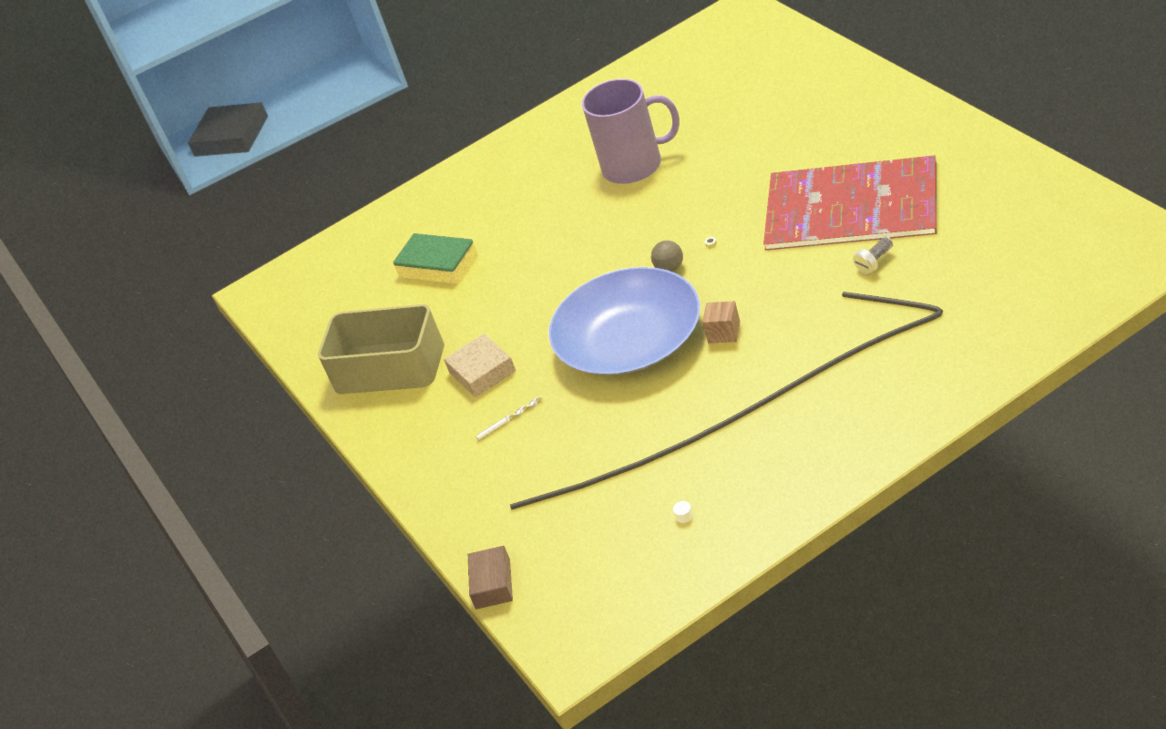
Q1. The sponge at (435, 258) to pixel (852, 659), how far?
A1. Approximately 0.83 m.

Q2. Depth estimate for the sponge at (435, 258), please.
A2. Depth: 2.16 m.

Q3. Tell me how far into the scene the ball at (667, 255) sits, measured from the camera.
A3. Looks like 2.04 m.

Q4. From where this photo was taken, how far away is pixel (426, 374)?
A4. Approximately 2.02 m.

